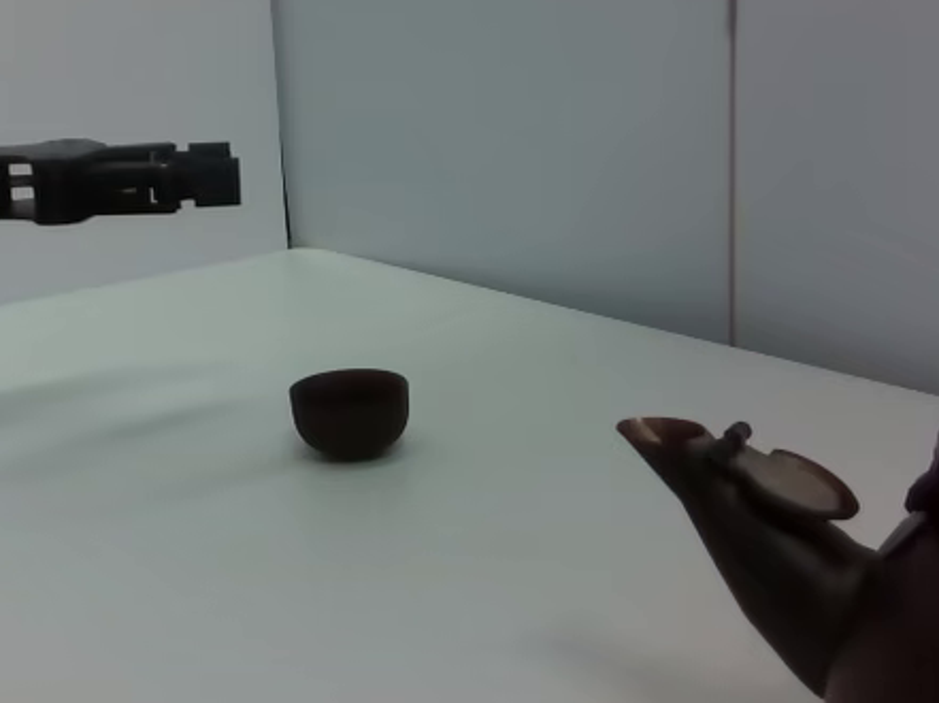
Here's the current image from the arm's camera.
Q: Calculate the distance from the teacup near [350, 414] to the spout near [750, 491].
1: 120 mm
2: 262 mm
A: 2: 262 mm
Q: Who's closer to the camera, the teacup or the spout?
1: the teacup
2: the spout
A: 2: the spout
Q: Quick one: is the teacup under 20 mm wide?
1: Yes
2: No
A: 2: No
